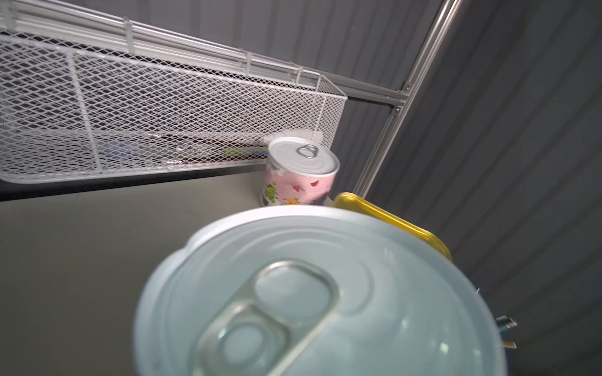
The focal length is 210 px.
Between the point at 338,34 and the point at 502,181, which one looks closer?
the point at 338,34

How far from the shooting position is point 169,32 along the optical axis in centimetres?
26.3

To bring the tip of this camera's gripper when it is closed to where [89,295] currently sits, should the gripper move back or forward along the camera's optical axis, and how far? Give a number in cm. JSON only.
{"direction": "forward", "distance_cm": 3.6}

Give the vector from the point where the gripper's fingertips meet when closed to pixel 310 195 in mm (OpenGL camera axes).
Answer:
(9, 44, -108)

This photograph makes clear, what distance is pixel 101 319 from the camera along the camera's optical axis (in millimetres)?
123

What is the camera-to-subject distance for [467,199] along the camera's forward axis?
1.889 ft

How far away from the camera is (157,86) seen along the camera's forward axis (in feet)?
0.627

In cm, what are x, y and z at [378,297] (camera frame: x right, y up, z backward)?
(4.3, -5.8, -11.9)

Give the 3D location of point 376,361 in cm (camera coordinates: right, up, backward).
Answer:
(2.9, -6.2, -8.1)

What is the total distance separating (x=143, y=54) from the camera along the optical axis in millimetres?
249

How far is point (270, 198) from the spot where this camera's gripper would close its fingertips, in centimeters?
13.2

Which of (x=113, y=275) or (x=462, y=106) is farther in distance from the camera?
(x=462, y=106)

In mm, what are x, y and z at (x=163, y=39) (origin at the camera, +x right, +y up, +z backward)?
(-165, 167, -253)

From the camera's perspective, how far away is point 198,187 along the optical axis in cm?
23.1

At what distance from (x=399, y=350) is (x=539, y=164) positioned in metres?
0.643

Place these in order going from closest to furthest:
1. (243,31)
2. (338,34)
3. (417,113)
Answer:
(243,31) → (338,34) → (417,113)

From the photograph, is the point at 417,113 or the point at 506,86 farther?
the point at 417,113

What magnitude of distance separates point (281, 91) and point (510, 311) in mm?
743

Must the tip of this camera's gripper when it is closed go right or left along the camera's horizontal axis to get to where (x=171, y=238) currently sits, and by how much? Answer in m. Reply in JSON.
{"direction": "left", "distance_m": 0.107}

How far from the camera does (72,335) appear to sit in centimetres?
11.4

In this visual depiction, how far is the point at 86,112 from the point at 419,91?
2.409ft

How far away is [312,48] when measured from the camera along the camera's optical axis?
401 mm

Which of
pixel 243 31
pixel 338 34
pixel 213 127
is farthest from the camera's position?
pixel 338 34

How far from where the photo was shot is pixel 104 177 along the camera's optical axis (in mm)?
206

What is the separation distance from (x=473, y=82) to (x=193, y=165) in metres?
0.667

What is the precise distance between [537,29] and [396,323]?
2.195ft

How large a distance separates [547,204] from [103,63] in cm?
76.7
